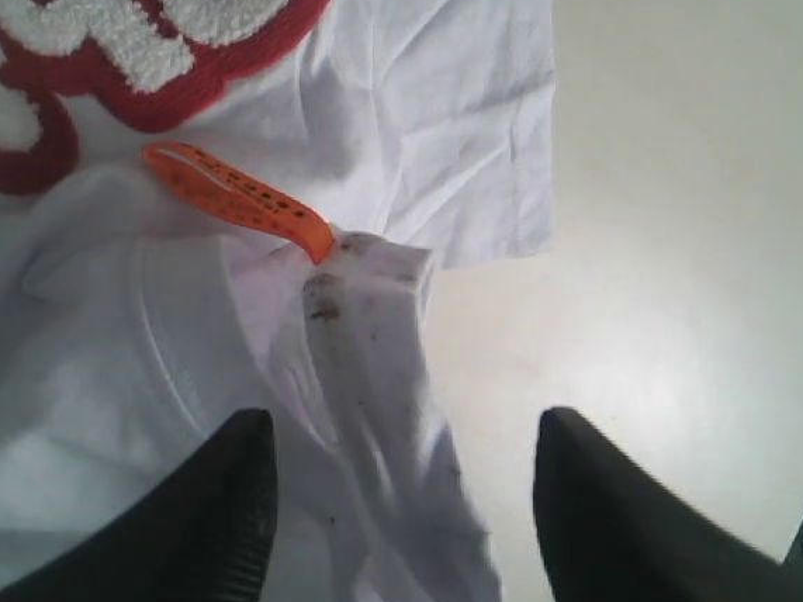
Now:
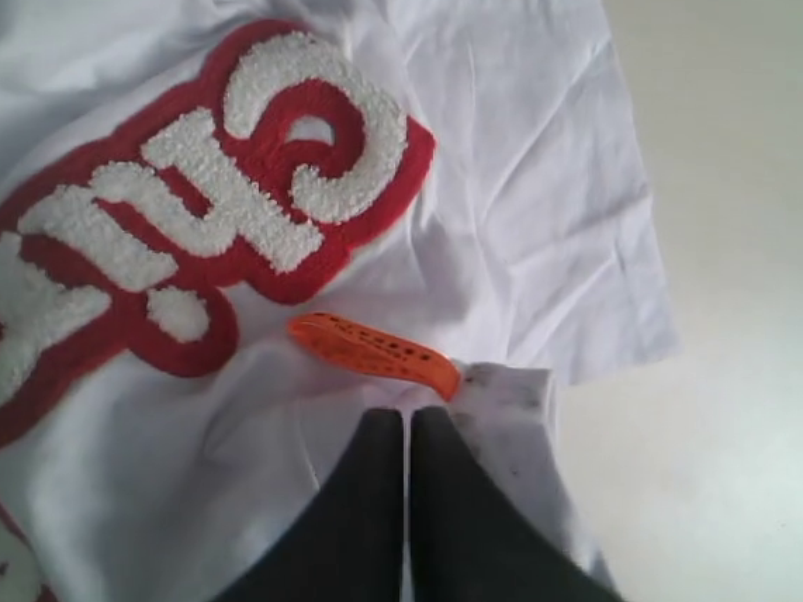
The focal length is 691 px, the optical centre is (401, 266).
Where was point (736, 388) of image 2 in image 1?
[595, 291]
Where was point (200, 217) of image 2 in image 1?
[41, 4]
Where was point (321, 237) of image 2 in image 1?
[192, 58]
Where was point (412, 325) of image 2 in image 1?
[289, 177]
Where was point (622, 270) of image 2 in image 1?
[512, 159]
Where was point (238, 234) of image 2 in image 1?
[89, 35]
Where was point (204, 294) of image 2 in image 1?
[37, 99]
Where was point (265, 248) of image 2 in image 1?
[121, 58]
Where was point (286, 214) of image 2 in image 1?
[152, 23]
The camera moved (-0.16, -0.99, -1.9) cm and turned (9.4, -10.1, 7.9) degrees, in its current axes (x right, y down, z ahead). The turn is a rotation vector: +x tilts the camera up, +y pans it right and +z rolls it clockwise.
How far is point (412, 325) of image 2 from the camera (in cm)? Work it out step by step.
Match in image 1: (289, 177)
Lens distortion: small
Corrected for the turn = (289, 177) rotated by (-9.4, 10.1, -7.9) degrees = (409, 299)
Disparity in y = 299 − 325 = -26 px
Pixels from centre = 299 − 266 = 33 px
Depth = (focal length × move down − pixels from centre × move ahead) / disparity = (691 × (-0.99) − 33 × (-1.9)) / (-26) = (-684.09 − (-62.7)) / (-26) = -621.39 / (-26) = 23.9 cm
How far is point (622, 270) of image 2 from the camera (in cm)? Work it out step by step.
Match in image 1: (512, 159)
Lens distortion: small
Corrected for the turn = (512, 159) rotated by (-9.4, 10.1, -7.9) degrees = (631, 248)
Disparity in y = 248 − 270 = -22 px
Pixels from centre = 248 − 266 = -18 px
Depth = (focal length × move down − pixels from centre × move ahead) / disparity = (691 × (-0.99) − (-18) × (-1.9)) / (-22) = (-684.09 − 34.2) / (-22) = -718.29 / (-22) = 32.6 cm
